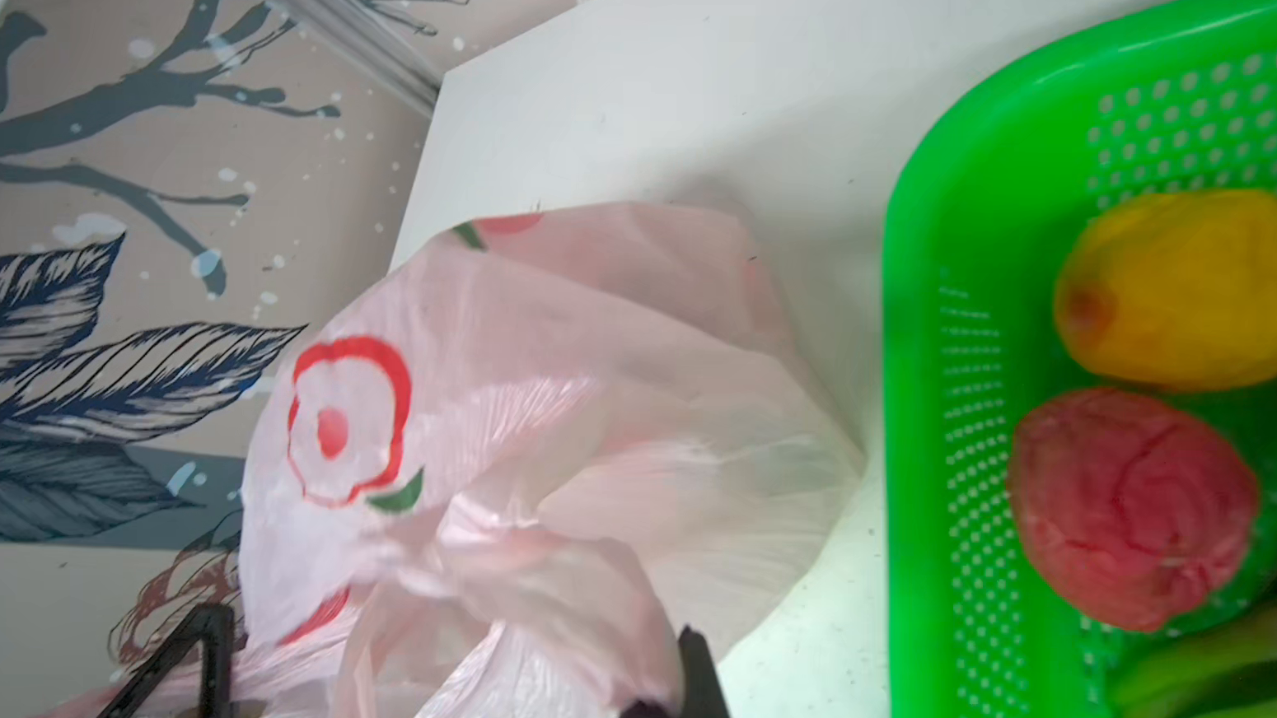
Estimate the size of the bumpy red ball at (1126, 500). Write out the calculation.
Actual span ~ 6.8 cm
Edge pixels: (1076, 608), (1171, 407)
Span in the image = sqrt((1171 - 1076)**2 + (608 - 407)**2) = 222 px
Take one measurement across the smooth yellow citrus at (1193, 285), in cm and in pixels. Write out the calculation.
Actual span ~ 6.2 cm
Edge pixels: (1192, 192), (1196, 392)
Span in the image = sqrt((1196 - 1192)**2 + (392 - 192)**2) = 200 px
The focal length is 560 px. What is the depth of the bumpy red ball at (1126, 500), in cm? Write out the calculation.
Depth = focal length * actual span / span in the image = 560 * 6.8 / 222 = 17.2 cm
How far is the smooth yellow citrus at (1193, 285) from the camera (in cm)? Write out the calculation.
Depth = focal length * actual span / span in the image = 560 * 6.2 / 200 = 17.4 cm
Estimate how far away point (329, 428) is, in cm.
22.6
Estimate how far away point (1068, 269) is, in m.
0.205
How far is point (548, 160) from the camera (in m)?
0.515
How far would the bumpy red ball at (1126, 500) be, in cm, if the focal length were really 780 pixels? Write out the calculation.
Depth = focal length * actual span / span in the image = 780 * 6.8 / 222 = 23.9 cm
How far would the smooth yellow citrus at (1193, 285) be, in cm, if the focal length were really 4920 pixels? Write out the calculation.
Depth = focal length * actual span / span in the image = 4920 * 6.2 / 200 = 152.5 cm
